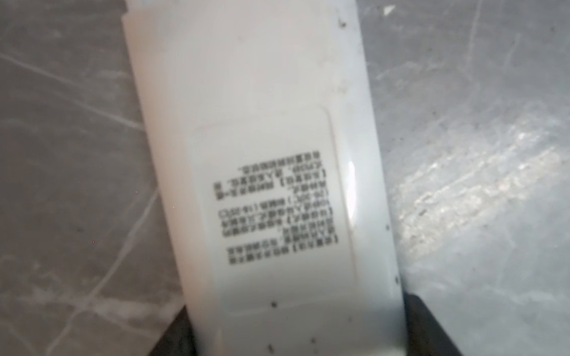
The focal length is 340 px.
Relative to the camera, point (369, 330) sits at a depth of 8.6 cm.
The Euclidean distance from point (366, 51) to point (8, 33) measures 9.6 cm.
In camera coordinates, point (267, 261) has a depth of 8.3 cm.
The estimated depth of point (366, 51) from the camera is 8.6 cm.
